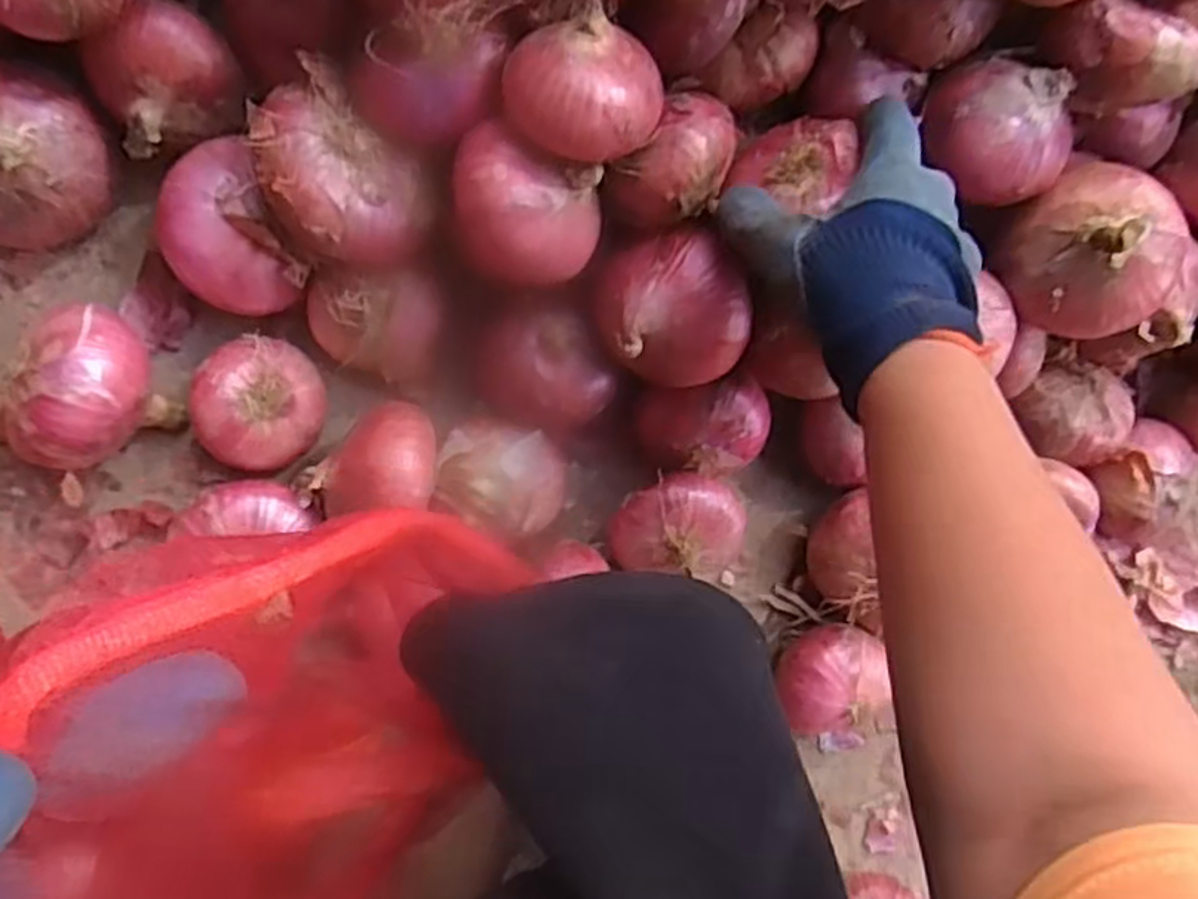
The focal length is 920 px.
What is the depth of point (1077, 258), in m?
0.482
